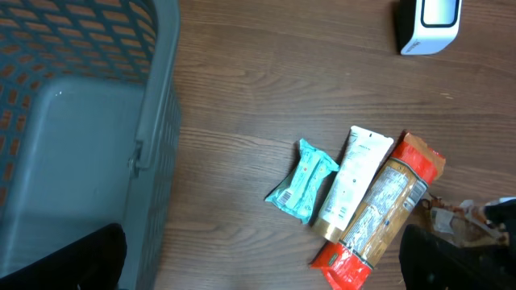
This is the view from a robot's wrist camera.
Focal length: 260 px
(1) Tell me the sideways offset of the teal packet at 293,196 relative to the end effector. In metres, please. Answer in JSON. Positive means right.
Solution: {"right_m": 0.056}
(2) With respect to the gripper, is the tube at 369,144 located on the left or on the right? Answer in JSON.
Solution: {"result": "right"}
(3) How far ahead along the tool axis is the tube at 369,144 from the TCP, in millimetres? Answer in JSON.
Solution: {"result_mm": 349}
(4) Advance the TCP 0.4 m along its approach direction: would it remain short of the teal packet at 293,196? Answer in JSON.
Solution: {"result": false}
